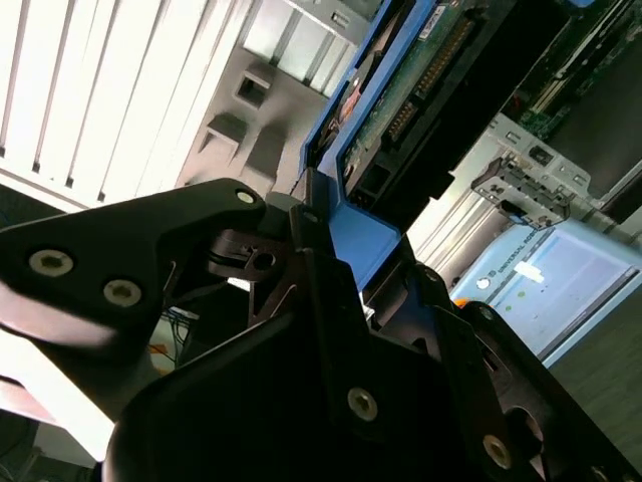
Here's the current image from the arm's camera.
When the spot at (384, 410) and the spot at (409, 84) are compared by distance to the camera, the closer is the spot at (384, 410).
When the spot at (248, 37) and the spot at (65, 281) are compared by distance to the camera, the closer is the spot at (65, 281).
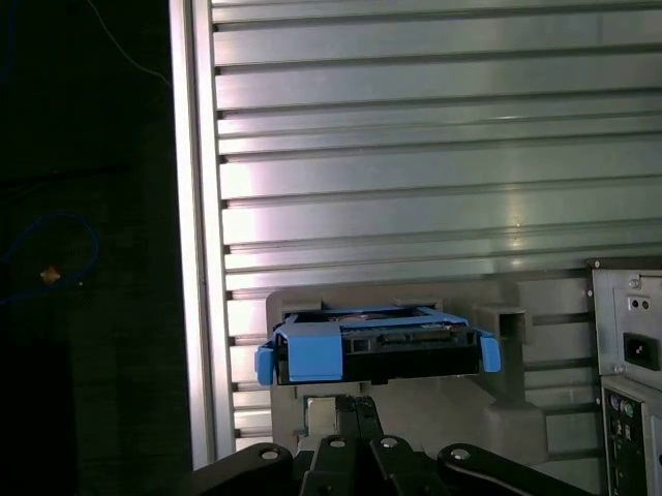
When the spot at (177, 31) and the spot at (184, 394) are compared by distance to the camera, the closer is the spot at (177, 31).
When the spot at (349, 290) and the spot at (58, 272) are compared by distance to the camera, the closer is the spot at (349, 290).
